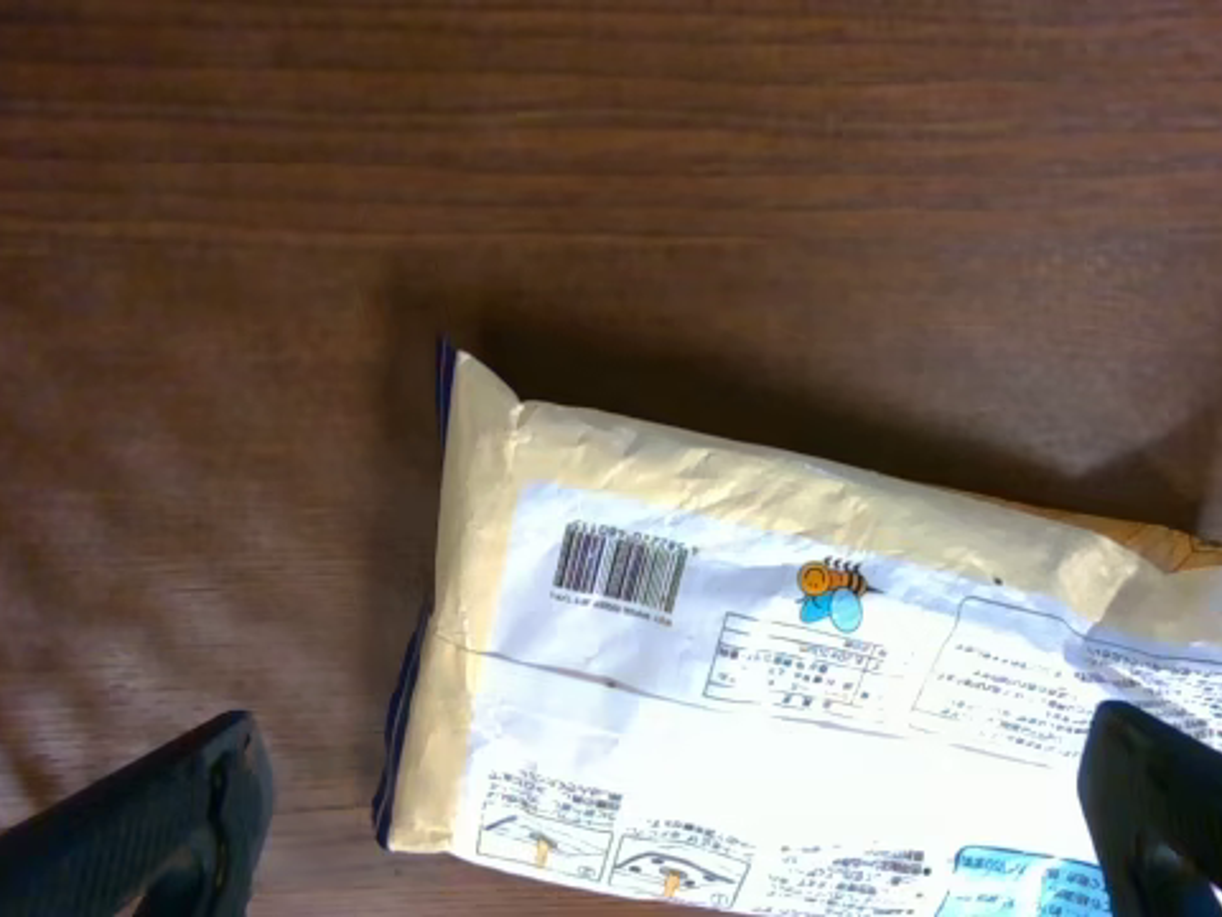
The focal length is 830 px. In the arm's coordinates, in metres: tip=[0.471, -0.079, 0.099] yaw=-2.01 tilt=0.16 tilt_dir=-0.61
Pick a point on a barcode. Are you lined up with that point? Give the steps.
Barcode: at (619, 564)
Where the gripper would land: (668, 525)
Offset right in the image ≈ -0.010 m
Offset up in the image ≈ -0.008 m
Image right, in the arm's axes = (cos(yaw), sin(yaw)) = (cos(-2.01), sin(-2.01)) = (-0.425, -0.905)
Image up, in the arm's axes = (-sin(yaw), cos(yaw)) = (0.905, -0.425)
Move = offset right * image right + offset up * image up = -0.010 * (-0.425, -0.905) + (-0.008) * (0.905, -0.425) = (-0.003, 0.012) m
New position = tip + move = (0.471, -0.079) + (-0.003, 0.012) = (0.468, -0.067) m
Length of the move = sqrt((-0.003)^2 + 0.012^2) = 0.012 m
Lined up (within 0.02 m)? 0.012 < 0.02, so yes
